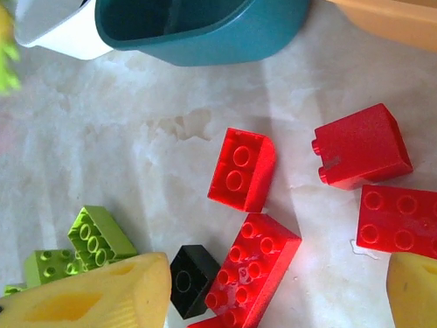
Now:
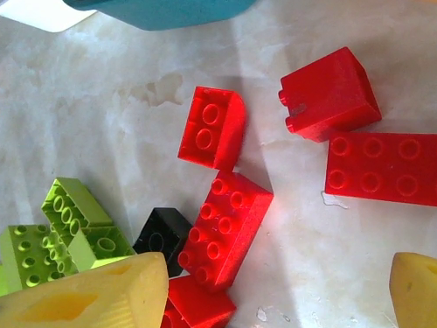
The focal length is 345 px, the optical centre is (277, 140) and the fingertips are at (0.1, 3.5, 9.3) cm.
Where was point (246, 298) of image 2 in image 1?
out of view
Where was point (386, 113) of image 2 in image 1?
[418, 166]
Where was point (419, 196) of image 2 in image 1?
out of view
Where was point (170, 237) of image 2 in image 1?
[197, 276]
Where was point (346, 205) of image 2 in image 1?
[376, 256]
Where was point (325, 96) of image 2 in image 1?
[360, 151]
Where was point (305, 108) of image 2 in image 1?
[339, 160]
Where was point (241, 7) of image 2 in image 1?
[273, 50]
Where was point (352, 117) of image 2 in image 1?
[386, 172]
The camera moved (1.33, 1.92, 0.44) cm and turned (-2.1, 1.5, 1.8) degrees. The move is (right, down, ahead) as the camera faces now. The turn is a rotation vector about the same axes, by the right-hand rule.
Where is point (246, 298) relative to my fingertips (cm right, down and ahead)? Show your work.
In image 1: out of view, so can't triangulate
Estimated depth ≈ 20.3 cm
Right of the camera = (x − centre x) × depth / focal length = (246 − 277) × 20.3 / 345 = -1.8 cm
Down from the camera = (y − centre y) × depth / focal length = (298 − 140) × 20.3 / 345 = 9.3 cm
From the fingertips = (right, down, depth) − fingertips = (-1.8, 9.3, 20.3) − (0.1, 3.5, 9.3) = (-1.9, 5.8, 11.0) cm
Between the fingers? no
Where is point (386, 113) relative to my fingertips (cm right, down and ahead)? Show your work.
In image 1: (418, 166)
Lens distortion: small
With the camera's turn undone = (418, 166) rotated by (2.1, -1.5, -1.8) degrees = (408, 149)
Disparity in y = 149 − 113 = 36 px
Pixels from centre = 149 − 140 = 9 px
Depth = (focal length × move down − pixels from centre × move ahead) / disparity = (345 × 1.92 − 9 × 0.44) / 36 = (662.4 − 3.96) / 36 = 658.44 / 36 = 18.3 cm
Right of the camera = (x − centre x) × depth / focal length = (386 − 277) × 18.3 / 345 = 5.8 cm
Down from the camera = (y − centre y) × depth / focal length = (113 − 140) × 18.3 / 345 = -1.4 cm
From the fingertips = (right, down, depth) − fingertips = (5.8, -1.4, 18.3) − (0.1, 3.5, 9.3) = (5.7, -4.9, 9.0) cm
Between the fingers? no
